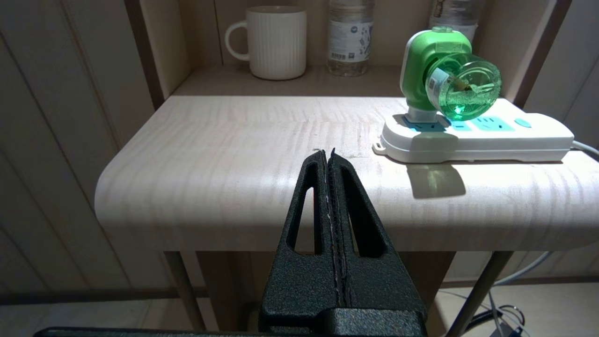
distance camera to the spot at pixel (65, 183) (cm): 70
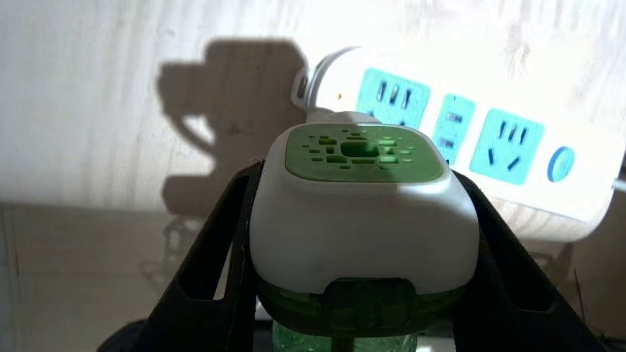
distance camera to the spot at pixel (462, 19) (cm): 23
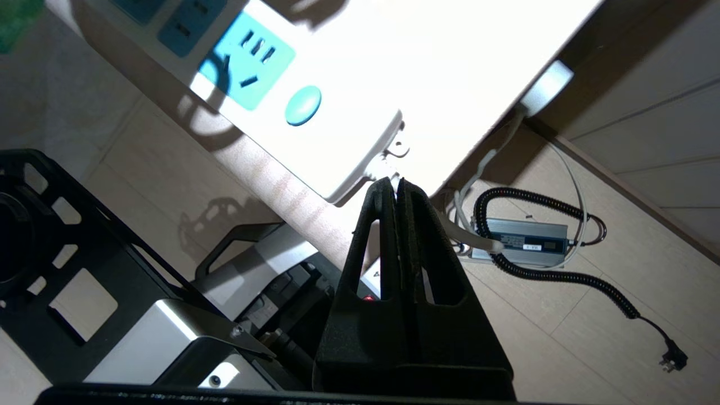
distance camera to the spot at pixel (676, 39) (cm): 39
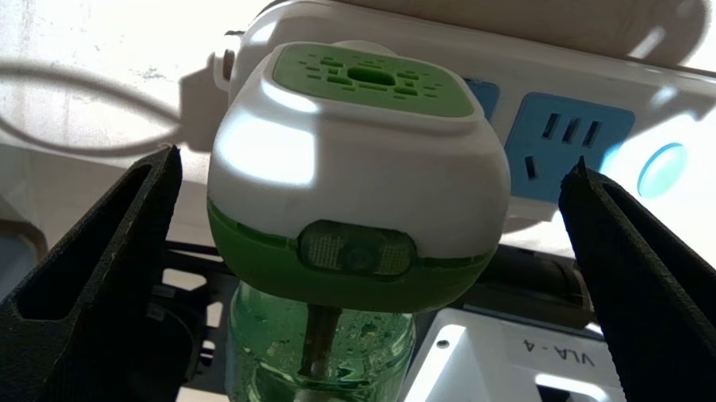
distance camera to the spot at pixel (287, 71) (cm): 10
